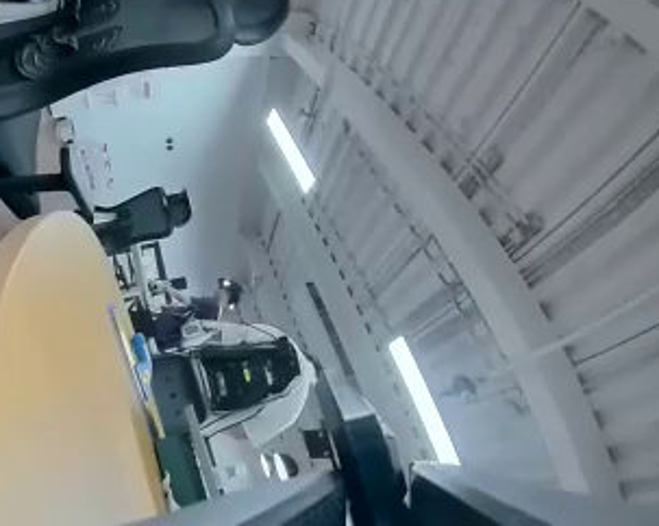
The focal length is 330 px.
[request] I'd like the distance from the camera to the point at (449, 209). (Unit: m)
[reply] Around 2.333 meters
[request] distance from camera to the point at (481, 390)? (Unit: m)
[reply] Around 2.508 meters
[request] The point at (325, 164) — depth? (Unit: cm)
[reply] Around 402.1 centimeters
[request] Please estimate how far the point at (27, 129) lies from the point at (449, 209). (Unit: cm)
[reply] Around 236.6 centimeters
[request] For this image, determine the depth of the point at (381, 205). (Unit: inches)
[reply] Around 130.1 inches
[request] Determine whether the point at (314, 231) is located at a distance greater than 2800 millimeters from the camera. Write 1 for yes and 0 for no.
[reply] 1
